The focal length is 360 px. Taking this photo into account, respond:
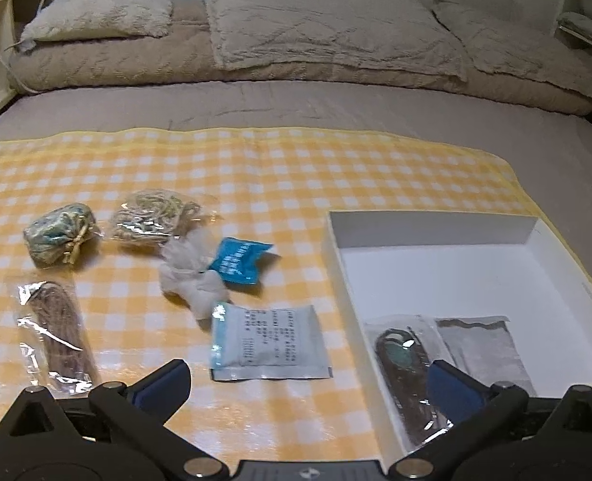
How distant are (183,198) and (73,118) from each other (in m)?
0.40

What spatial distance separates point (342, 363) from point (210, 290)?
0.13 m

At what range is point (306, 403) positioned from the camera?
0.26 m

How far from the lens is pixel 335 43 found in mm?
785

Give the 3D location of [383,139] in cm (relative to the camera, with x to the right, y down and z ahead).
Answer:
(14.8, -17.7, 59.3)

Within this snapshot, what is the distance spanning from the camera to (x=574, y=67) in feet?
3.07

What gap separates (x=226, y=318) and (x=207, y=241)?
0.12m

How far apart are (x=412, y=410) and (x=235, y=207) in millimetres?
299

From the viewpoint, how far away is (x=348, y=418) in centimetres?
24.7

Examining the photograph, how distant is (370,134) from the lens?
59.9 centimetres

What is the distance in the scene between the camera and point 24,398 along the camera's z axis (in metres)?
0.07

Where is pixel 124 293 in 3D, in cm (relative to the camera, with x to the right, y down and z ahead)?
(-16.5, 4.8, 31.5)

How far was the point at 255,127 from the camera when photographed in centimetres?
58.7

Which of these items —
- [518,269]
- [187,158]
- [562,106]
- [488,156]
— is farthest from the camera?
[562,106]

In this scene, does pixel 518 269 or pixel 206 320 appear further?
pixel 518 269

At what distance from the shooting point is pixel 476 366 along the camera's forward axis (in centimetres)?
27.3

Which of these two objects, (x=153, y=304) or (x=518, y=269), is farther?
(x=518, y=269)
